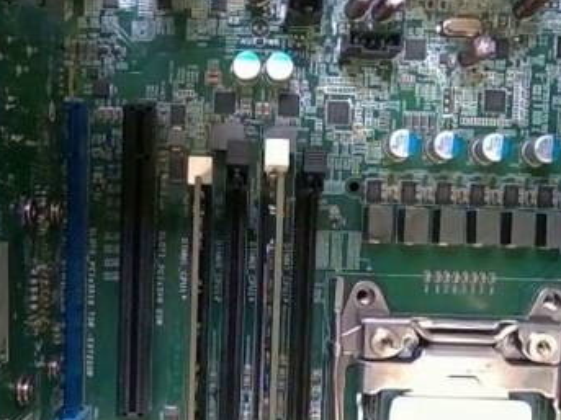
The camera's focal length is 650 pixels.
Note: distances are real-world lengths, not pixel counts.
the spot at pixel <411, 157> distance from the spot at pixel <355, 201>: 2.1 centimeters.
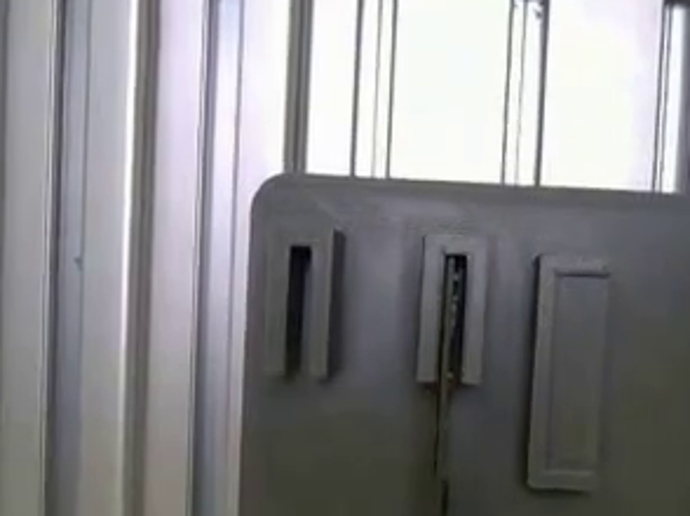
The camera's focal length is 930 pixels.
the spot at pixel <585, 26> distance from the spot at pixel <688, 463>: 11.6 centimeters.
